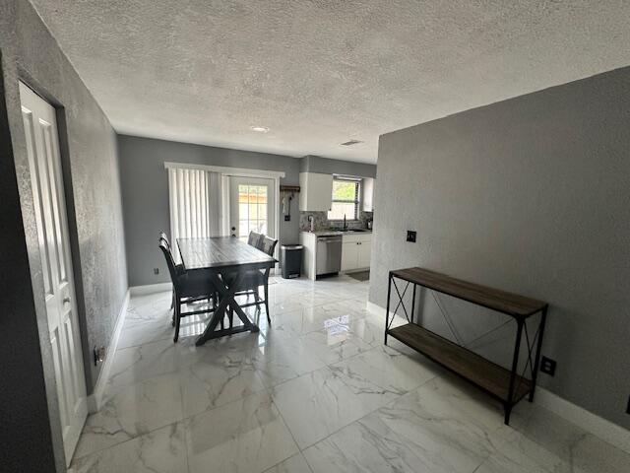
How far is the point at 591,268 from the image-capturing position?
1.60 m

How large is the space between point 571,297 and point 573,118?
1.14 metres

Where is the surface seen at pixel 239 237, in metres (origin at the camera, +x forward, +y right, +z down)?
(4.44, -1.30, 0.03)

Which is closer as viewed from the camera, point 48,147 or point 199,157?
point 48,147

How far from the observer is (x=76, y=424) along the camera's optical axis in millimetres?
1480

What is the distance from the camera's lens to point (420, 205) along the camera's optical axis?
2648 millimetres

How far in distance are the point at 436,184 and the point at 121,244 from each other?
3734 mm

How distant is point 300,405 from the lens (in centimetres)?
179

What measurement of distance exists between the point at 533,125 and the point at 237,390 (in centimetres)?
287

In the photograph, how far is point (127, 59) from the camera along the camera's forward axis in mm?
1527

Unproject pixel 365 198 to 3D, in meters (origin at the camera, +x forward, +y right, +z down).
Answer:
(5.73, 1.13, -0.84)

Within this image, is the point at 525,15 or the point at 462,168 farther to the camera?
the point at 462,168

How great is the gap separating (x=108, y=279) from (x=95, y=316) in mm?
629

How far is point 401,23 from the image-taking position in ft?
3.75

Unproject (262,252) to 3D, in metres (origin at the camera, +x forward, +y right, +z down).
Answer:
(3.05, -0.62, 0.19)

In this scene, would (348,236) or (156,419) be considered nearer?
(156,419)

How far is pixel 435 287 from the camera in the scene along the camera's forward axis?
2119mm

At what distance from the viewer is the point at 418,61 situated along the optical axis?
1.45m

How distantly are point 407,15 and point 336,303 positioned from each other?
318 centimetres

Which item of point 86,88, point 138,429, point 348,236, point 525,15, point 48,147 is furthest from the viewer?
point 348,236

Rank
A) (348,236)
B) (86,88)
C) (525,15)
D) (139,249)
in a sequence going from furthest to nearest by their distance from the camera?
(348,236), (139,249), (86,88), (525,15)

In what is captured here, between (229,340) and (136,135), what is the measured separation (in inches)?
117

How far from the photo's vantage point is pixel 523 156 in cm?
188
